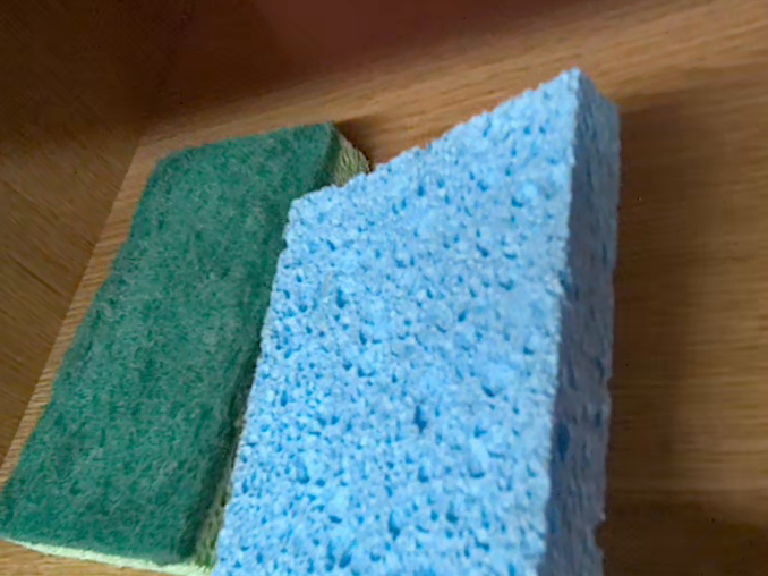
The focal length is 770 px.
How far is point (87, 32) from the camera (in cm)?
27.0
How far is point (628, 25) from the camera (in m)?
0.21
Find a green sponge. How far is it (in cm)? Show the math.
Location: (124, 469)
Edges: (92, 559), (256, 136)
Apparent size = √((256 − 92)² + (559 − 136)²) = 454 px
Physical size ≈ 11.3 cm
Depth = focal length × physical size / apparent size = 770 × 11.3 / 454 = 19.2 cm
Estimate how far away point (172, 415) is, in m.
0.18
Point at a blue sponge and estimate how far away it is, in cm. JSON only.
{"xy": [410, 564], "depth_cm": 10.8}
